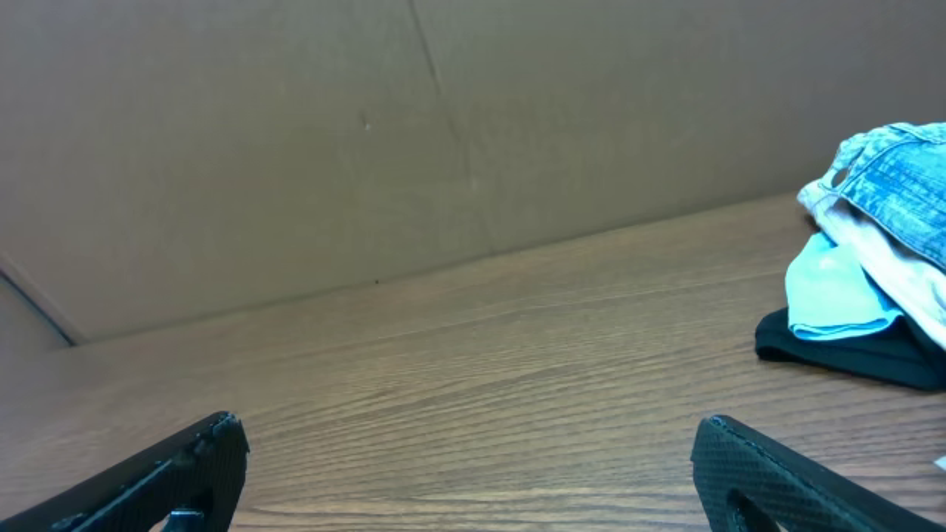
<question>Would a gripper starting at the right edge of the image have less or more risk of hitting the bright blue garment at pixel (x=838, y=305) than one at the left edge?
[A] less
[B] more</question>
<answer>B</answer>
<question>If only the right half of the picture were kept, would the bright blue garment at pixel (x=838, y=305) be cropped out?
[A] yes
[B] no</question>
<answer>B</answer>
